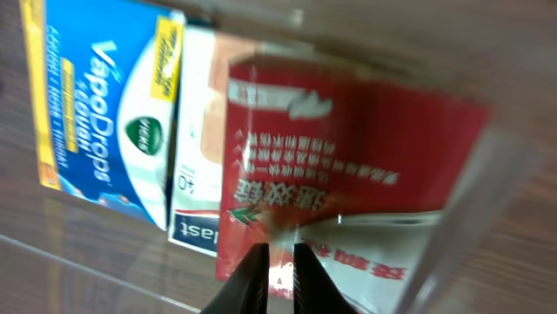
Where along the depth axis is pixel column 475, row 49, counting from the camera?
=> ~4.9in.
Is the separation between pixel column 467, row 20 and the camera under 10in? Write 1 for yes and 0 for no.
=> 1
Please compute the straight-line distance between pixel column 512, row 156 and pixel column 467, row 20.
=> ~2.7in.
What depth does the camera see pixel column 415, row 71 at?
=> ~5.3in.
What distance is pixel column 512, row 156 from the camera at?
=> ~5.4in.
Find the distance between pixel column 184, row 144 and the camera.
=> ~5.2in.
